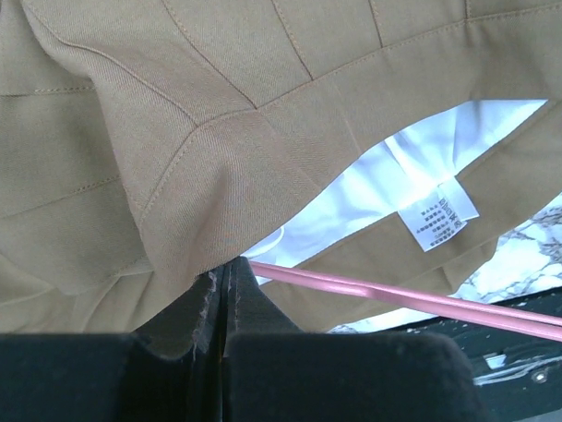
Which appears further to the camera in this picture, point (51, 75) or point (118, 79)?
point (51, 75)

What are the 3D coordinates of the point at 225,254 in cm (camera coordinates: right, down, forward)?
(-1.8, 1.4, 12.9)

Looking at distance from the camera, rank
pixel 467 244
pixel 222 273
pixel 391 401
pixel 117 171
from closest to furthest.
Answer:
pixel 391 401
pixel 222 273
pixel 117 171
pixel 467 244

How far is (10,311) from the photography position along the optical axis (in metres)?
0.238

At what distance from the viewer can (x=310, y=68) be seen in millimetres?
182

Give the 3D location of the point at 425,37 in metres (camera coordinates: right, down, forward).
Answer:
(0.067, -0.080, 0.190)

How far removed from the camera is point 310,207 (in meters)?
0.233

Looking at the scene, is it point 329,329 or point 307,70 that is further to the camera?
point 329,329

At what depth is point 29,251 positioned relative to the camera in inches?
6.85

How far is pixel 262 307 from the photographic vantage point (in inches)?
3.63

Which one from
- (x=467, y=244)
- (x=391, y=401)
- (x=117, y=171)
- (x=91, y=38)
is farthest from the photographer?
(x=467, y=244)

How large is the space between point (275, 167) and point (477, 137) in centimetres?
13.7

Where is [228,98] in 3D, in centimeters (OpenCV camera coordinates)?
(-2.0, -4.2, 14.9)

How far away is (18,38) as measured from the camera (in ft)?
0.472

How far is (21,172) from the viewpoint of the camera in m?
0.159

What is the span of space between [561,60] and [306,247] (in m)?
0.152

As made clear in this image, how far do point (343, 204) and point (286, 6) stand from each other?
4.49 inches

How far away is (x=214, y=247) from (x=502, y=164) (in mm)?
171

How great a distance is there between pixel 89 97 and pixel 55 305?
157 mm

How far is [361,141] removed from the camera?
0.659 ft

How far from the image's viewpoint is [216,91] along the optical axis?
148mm

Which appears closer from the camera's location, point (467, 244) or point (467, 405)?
point (467, 405)

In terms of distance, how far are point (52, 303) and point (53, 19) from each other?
183 millimetres
